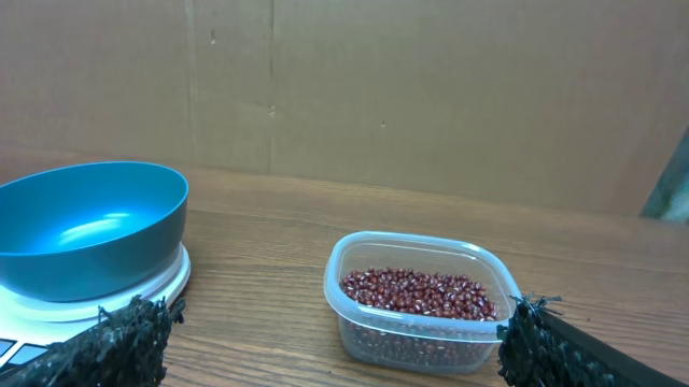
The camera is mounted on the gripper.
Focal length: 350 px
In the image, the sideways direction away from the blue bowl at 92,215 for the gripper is right.
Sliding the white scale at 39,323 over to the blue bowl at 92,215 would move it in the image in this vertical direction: up.
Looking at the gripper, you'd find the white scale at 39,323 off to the left in this shot.
